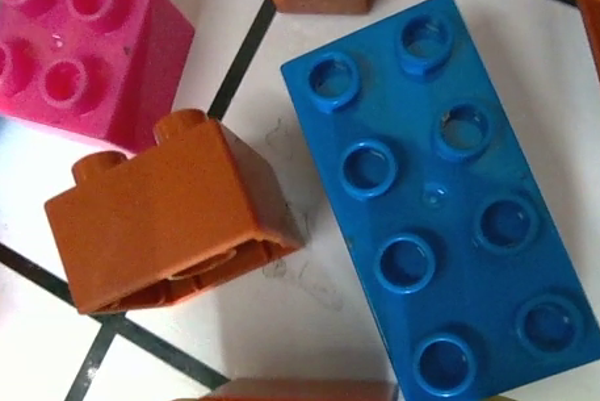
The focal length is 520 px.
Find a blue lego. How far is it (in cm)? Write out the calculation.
Location: (482, 312)
Edge pixels: (363, 29), (512, 387)
Span in pixels = √((512 − 363)² + (387 − 29)²) = 388 px
Physical span ≈ 6.3 cm
Distance from the camera = focal length × physical span / span in pixels = 520 × 6.3 / 388 = 8.4 cm
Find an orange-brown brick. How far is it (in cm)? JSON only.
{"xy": [158, 226], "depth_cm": 7.8}
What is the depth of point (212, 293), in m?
0.11
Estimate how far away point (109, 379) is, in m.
0.11
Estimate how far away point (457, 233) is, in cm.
8.2
